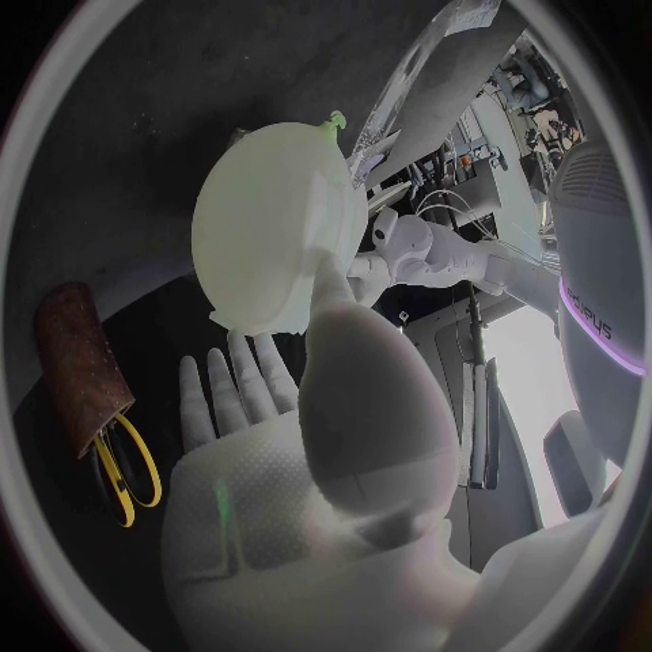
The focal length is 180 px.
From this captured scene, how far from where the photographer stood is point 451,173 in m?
1.018

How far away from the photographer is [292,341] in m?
0.917

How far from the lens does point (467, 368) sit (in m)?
0.555

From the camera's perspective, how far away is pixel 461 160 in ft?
3.117

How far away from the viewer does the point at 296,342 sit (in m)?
0.939

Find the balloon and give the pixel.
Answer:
[270,224]

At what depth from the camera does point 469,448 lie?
42.9 cm

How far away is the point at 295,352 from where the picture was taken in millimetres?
906

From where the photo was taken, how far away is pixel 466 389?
522 mm

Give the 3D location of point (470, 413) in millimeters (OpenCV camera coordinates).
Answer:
(516, 244, 479)

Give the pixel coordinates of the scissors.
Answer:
(124, 469)
